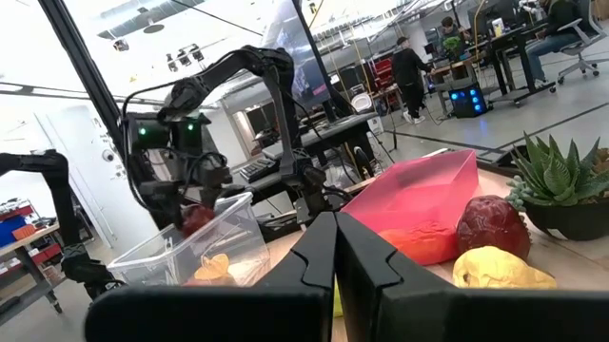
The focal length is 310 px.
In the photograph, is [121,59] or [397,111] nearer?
[121,59]

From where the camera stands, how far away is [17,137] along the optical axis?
3398 millimetres

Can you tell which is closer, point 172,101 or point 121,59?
point 172,101

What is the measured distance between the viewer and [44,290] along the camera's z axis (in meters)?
3.275

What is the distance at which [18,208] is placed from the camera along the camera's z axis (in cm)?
329.9

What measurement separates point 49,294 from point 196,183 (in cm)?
420.3

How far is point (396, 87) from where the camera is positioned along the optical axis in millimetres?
4780

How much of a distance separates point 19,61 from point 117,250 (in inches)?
82.50

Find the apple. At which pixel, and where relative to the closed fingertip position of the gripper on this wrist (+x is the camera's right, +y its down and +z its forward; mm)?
(195, 220), offset (-225, 76, 497)

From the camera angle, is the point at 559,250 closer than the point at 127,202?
Yes

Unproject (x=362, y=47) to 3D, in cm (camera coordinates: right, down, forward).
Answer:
(86.8, -191.4, 469.7)

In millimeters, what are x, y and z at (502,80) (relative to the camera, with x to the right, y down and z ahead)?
(2651, -1241, 4118)

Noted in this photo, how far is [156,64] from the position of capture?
4.082 m

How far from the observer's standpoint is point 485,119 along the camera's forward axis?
399.7cm

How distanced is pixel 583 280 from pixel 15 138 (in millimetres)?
4676

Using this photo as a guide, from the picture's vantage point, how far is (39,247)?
3474 mm

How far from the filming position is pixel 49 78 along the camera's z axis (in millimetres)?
2868

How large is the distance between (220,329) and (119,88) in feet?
15.287
